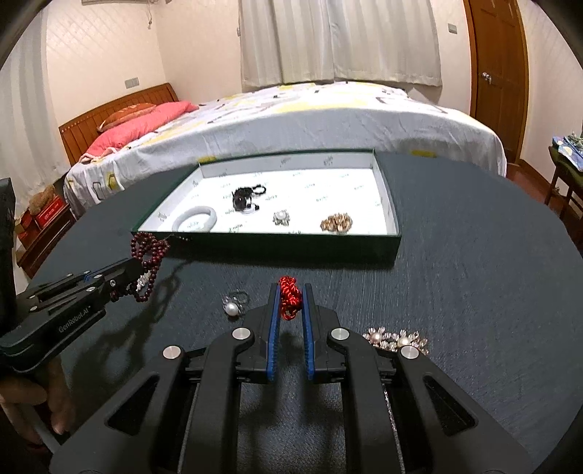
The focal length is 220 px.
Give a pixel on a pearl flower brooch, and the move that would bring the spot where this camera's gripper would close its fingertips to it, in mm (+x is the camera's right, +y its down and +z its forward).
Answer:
(395, 337), offset (75, 37, 9)

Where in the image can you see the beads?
(150,251)

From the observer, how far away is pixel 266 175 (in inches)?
14.95

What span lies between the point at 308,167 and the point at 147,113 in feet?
4.962

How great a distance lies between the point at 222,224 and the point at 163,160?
53.8cm

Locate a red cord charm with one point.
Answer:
[289,297]

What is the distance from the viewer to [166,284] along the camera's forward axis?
221 millimetres

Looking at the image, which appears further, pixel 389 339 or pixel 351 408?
pixel 389 339

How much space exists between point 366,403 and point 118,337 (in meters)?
0.249

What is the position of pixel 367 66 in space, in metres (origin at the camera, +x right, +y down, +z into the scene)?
(0.594, -1.311, 1.305)

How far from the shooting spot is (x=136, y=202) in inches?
17.16

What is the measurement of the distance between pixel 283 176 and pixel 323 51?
1.644m

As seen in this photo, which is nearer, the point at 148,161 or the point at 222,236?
the point at 222,236

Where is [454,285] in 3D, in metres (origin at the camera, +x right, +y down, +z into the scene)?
(0.154, 0.047, 0.167)

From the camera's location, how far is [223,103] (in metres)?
1.282

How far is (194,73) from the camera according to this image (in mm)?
1637

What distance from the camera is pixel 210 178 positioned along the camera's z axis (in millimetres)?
419

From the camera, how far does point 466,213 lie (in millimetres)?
242

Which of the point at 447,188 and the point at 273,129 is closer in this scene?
the point at 447,188

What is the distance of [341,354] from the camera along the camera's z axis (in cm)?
6.8
